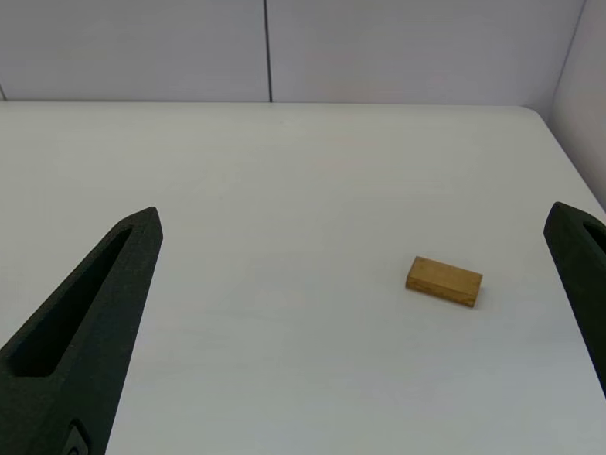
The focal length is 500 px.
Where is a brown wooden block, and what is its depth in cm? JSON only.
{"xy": [437, 278], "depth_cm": 41.6}
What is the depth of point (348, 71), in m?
0.678
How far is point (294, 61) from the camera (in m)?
0.672
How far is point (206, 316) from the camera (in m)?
0.408
